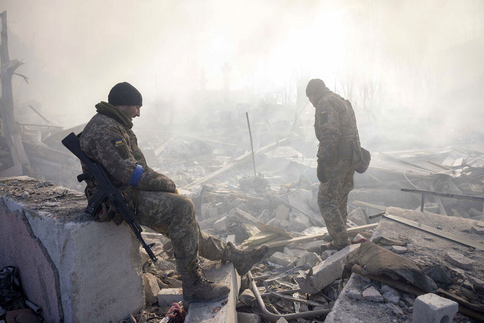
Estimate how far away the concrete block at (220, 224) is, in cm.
499.6
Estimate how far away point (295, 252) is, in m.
3.670
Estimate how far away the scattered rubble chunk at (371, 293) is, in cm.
185.0
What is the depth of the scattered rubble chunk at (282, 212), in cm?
562.1
